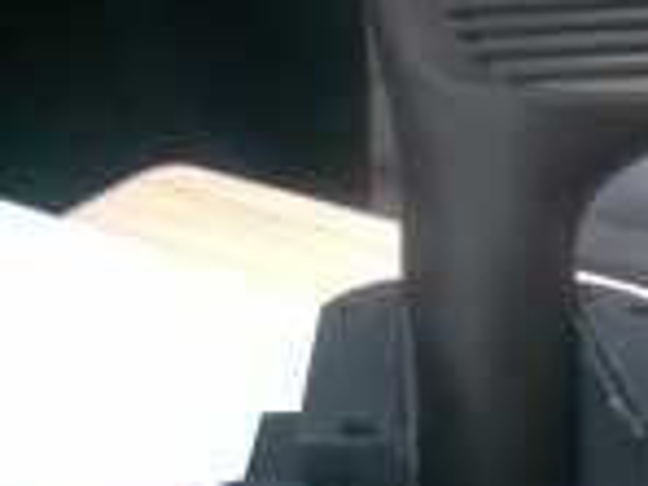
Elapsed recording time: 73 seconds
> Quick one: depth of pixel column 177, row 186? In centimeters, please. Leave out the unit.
52.1
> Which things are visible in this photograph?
Dark slotted object, dark gripper parts, bright wood-toned surface, dark background
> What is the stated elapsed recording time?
The stated elapsed recording time is 73 seconds.
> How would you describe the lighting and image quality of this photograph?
The image is blurry, with a strongly overexposed bright surface set against a very dark background.
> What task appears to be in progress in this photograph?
The gripper appears to be holding or positioned around a dark object with a slotted upper part, though the exact task is unclear.
